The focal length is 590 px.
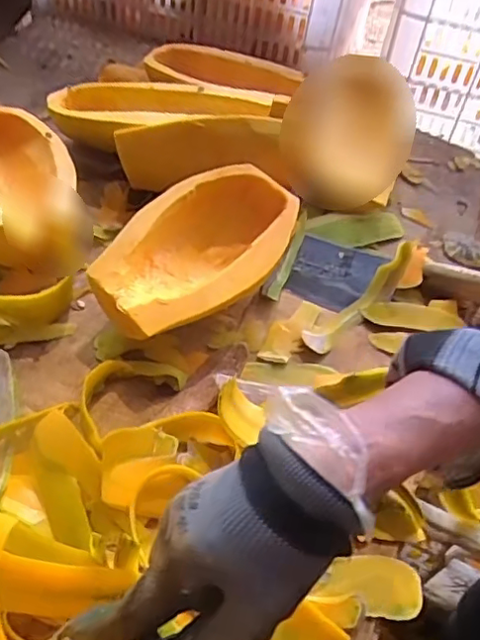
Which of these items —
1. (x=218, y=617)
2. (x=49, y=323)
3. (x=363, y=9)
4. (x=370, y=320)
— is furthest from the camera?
(x=363, y=9)

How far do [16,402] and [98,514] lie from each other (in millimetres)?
135

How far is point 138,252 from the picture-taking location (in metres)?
0.559

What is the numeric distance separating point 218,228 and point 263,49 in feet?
2.189

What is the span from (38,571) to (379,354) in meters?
0.375

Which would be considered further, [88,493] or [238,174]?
[238,174]

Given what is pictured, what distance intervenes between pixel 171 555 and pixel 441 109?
0.870m

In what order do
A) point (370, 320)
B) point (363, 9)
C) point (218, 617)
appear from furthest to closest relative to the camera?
point (363, 9), point (370, 320), point (218, 617)

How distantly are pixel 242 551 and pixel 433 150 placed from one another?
0.793 m

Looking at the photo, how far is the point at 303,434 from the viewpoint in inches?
10.38

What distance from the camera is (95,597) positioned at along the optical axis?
0.347 meters

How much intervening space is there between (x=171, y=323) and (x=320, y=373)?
0.484 ft

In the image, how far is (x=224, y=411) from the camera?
1.492 ft

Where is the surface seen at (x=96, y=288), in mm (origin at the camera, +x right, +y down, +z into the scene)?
(-130, -27, 530)

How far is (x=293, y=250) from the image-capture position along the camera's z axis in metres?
0.655

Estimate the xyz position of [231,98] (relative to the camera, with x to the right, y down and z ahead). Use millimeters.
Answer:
(-14, -253, 741)

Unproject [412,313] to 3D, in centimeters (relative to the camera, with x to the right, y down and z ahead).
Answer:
(17.2, -0.3, 62.1)

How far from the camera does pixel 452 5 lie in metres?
0.903

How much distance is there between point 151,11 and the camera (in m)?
1.044

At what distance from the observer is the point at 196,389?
1.692ft

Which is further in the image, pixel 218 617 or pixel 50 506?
pixel 50 506

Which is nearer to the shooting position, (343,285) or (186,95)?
(343,285)

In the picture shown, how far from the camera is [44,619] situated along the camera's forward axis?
0.346 m
